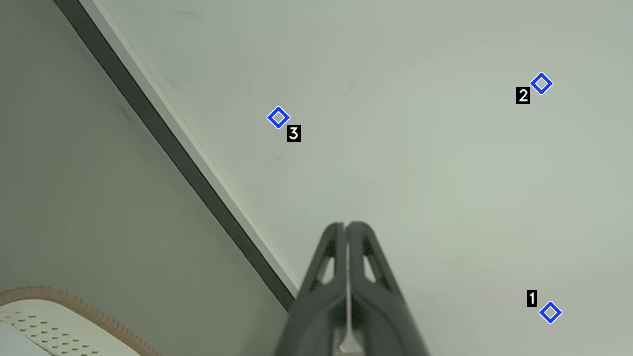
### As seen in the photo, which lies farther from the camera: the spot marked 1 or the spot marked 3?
spot marked 1

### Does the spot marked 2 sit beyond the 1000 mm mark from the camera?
no

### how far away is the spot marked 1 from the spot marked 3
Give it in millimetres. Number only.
728

